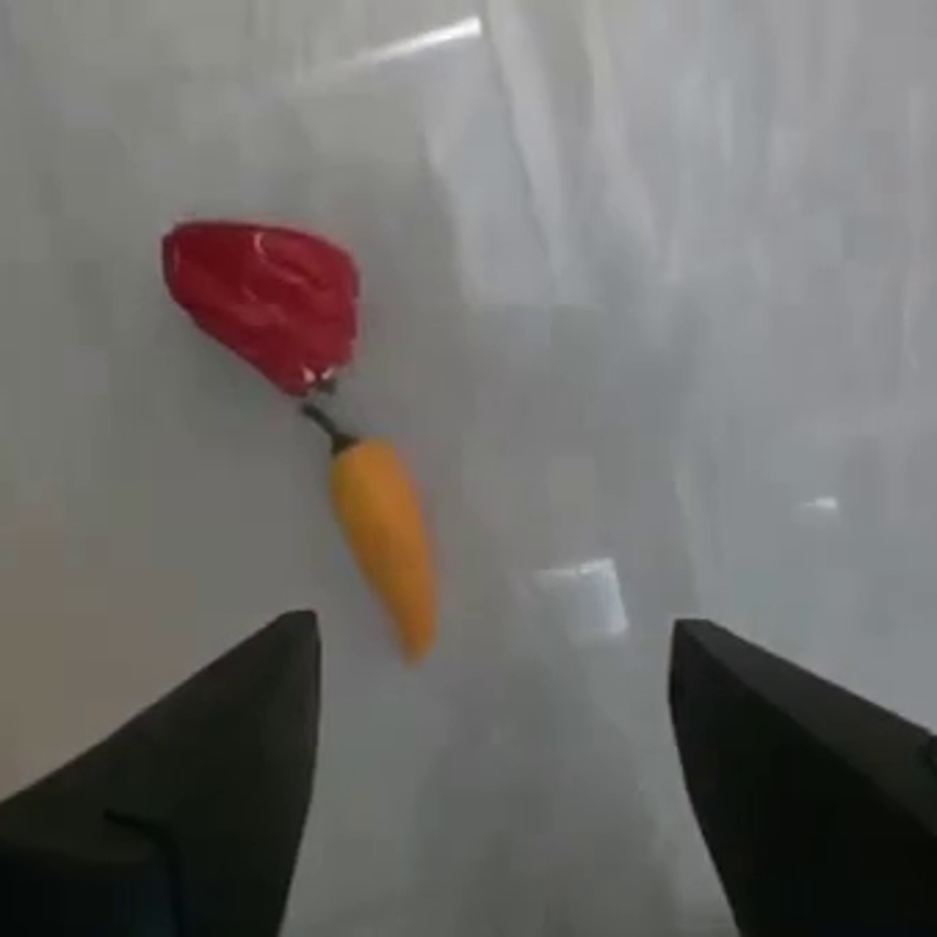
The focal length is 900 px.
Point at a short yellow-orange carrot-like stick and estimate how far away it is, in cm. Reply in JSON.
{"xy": [382, 537], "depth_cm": 19.0}
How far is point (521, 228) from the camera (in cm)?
18.3
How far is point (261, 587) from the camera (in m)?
0.200
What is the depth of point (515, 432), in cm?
19.4
